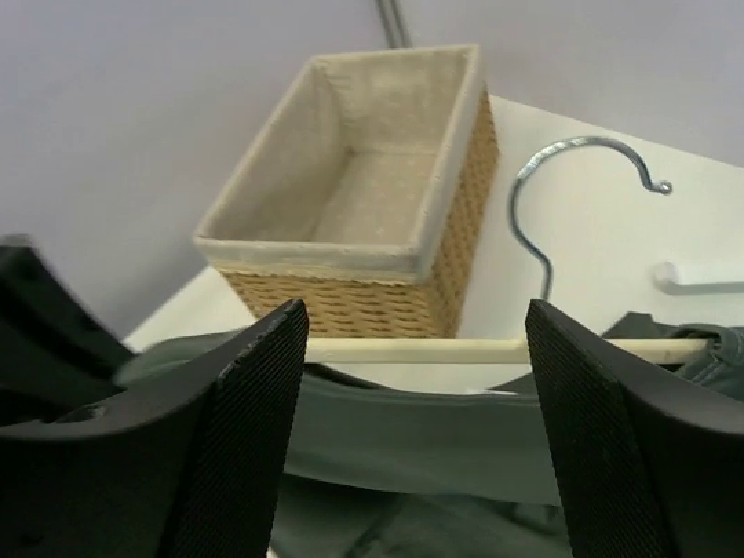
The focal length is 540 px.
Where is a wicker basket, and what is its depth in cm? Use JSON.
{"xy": [349, 210], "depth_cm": 78.8}
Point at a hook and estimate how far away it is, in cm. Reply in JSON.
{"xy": [584, 141], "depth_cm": 75.9}
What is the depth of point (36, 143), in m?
0.602
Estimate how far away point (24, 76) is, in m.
0.569
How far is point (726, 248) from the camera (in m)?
0.617
